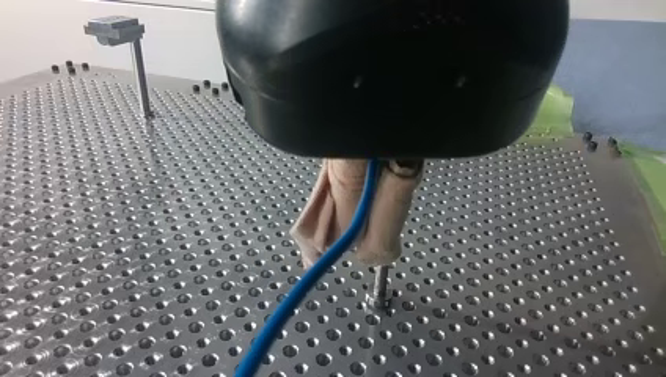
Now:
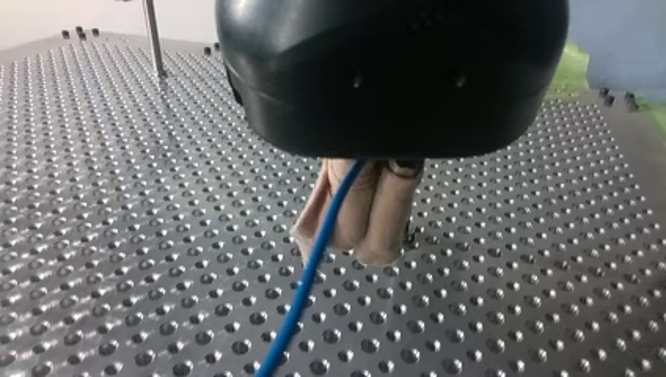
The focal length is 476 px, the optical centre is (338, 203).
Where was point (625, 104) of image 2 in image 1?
[608, 150]
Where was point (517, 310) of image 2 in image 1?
out of view
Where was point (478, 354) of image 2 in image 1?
out of view
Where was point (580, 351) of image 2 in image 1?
out of view
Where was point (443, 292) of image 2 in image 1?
[418, 364]
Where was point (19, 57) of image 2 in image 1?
[6, 94]
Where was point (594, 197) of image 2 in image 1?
[573, 254]
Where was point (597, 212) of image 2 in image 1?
[576, 272]
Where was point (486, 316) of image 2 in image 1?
out of view
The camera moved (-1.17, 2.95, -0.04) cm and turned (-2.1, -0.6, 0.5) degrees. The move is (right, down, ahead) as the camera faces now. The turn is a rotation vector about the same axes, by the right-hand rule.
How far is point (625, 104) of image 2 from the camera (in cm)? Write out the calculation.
In image 1: (608, 150)
Lens distortion: small
Corrected for the turn = (608, 150) rotated by (2.1, 0.6, -0.5) degrees = (615, 129)
Disparity in y = 129 - 104 = 25 px
Pixels from centre = 129 - 203 = -74 px
Depth = (focal length × move down - pixels from centre × move ahead) / disparity = (476 × 2.95 - (-74) × (-0.04)) / 25 = (1404.2 - 2.96) / 25 = 1401.24 / 25 = 56.0 cm
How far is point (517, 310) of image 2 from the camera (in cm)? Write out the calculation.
In image 1: out of view, so can't triangulate
Depth ≈ 26.5 cm
